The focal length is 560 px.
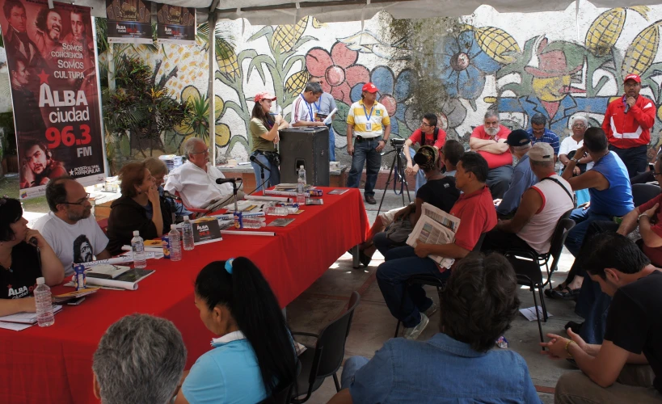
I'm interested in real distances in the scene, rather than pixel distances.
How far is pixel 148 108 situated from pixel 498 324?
1059 cm

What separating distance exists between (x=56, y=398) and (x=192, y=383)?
873 mm

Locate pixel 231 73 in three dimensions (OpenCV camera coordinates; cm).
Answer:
(-192, -249, 1086)

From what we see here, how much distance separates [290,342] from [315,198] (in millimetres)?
3202

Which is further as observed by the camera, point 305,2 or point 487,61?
point 487,61

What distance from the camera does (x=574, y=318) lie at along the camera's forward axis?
4.68m

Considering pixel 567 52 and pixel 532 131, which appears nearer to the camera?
pixel 532 131

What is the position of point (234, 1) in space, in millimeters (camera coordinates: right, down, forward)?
(-1126, -2351, 6578)

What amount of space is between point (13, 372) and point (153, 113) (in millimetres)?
9491

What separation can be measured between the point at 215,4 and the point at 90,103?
2.24 m

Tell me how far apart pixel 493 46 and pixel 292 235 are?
21.5 ft

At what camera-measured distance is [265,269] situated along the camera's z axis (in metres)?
3.80

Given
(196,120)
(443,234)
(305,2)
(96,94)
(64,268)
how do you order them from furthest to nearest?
(196,120)
(305,2)
(96,94)
(443,234)
(64,268)

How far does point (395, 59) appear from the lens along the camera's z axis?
9852mm

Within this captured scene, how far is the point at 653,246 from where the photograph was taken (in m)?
3.78

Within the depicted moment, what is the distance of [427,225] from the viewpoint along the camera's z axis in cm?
421

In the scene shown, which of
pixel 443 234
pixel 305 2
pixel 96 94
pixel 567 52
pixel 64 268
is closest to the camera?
pixel 64 268

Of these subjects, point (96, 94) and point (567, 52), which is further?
point (567, 52)

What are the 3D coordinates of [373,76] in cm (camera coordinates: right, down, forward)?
(75, -223, 998)

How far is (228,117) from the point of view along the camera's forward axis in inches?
436

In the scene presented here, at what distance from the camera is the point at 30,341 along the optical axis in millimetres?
2461

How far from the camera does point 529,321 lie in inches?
180

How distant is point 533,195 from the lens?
4.34 meters
